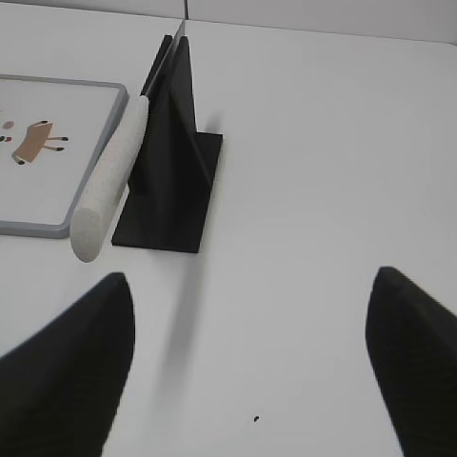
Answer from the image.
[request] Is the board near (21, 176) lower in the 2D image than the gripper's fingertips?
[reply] no
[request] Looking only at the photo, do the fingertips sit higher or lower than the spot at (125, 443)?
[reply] higher
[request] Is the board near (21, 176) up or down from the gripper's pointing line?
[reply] down
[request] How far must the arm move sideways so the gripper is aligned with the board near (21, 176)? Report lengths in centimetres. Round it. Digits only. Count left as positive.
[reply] +22
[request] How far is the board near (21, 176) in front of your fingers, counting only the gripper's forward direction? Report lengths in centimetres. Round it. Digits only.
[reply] 34
